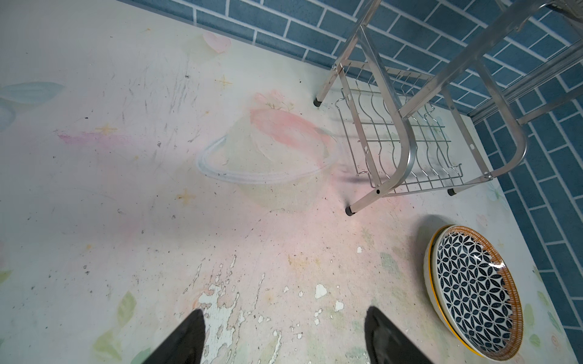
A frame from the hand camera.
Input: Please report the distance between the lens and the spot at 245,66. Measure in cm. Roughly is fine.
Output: 39 cm
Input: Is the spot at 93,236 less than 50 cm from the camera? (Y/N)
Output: Y
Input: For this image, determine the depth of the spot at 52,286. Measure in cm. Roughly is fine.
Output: 21 cm
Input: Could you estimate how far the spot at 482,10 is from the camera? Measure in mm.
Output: 429 mm
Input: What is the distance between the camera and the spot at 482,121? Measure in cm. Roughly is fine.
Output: 68 cm
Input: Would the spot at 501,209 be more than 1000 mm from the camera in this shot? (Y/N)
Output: N
